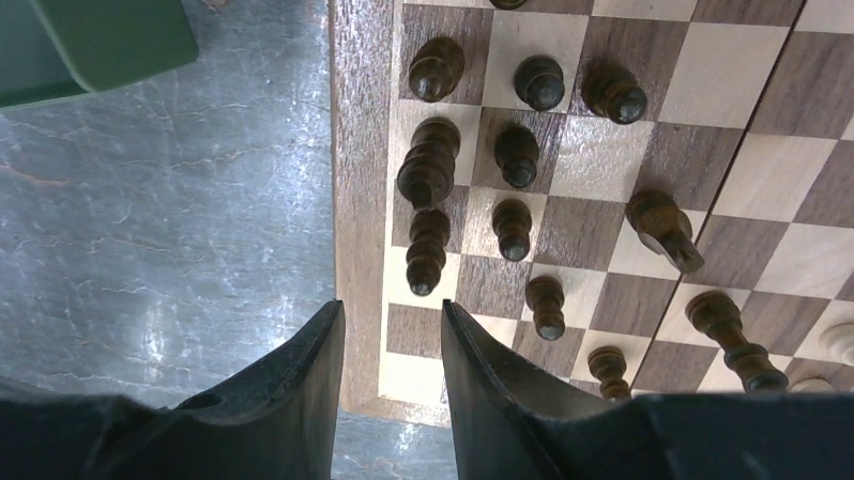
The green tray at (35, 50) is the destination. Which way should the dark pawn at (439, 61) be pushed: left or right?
left
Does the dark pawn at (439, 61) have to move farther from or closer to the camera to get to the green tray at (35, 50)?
farther
